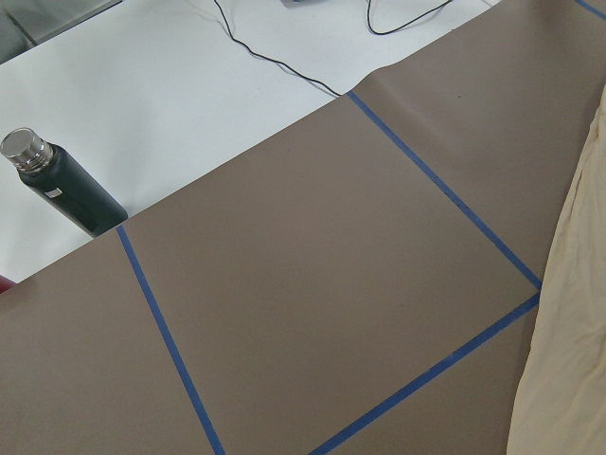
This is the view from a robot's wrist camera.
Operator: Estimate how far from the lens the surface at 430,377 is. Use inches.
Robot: 18.8 in
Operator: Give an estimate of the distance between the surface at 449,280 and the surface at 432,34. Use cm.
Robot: 56.6 cm
